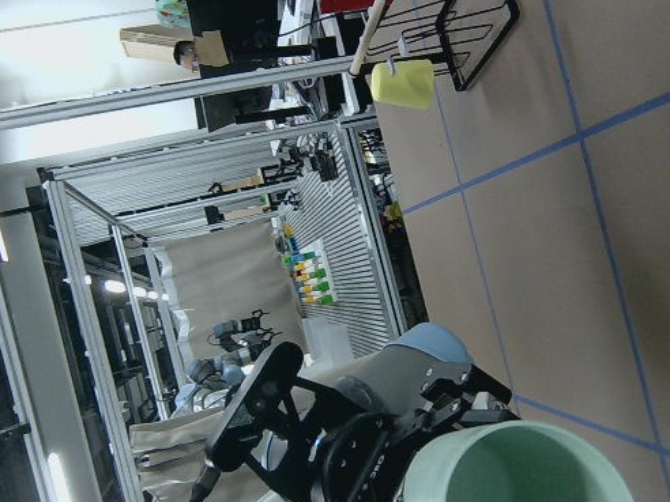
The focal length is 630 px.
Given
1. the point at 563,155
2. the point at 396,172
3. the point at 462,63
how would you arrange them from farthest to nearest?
the point at 396,172, the point at 462,63, the point at 563,155

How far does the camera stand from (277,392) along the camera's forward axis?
1.300 ft

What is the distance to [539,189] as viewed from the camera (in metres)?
0.88

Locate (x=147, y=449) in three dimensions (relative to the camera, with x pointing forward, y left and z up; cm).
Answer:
(196.3, 57.4, -61.2)

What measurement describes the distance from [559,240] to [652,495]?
0.35 meters

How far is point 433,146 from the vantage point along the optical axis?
4.083 feet

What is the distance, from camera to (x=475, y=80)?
99.7cm

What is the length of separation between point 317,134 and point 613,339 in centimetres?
173.5

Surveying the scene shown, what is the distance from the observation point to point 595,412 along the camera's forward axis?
0.88 m

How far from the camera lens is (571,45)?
0.73m

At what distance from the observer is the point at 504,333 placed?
3.702ft

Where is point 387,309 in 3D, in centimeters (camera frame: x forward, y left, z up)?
(214.6, -18.1, -20.1)

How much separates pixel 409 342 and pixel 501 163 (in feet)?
1.73

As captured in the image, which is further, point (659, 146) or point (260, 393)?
point (659, 146)

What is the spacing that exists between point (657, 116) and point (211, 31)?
1895 mm

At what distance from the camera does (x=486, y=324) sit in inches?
47.11

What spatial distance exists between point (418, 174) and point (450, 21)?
41.1cm

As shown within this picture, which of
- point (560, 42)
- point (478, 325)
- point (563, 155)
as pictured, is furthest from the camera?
point (478, 325)

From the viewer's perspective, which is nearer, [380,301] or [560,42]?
[560,42]

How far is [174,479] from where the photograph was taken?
2.00 metres

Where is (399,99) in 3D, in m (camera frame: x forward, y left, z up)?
(0.964, -0.100, 0.233)

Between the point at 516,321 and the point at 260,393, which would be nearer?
the point at 260,393

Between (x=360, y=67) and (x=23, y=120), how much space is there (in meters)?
0.85
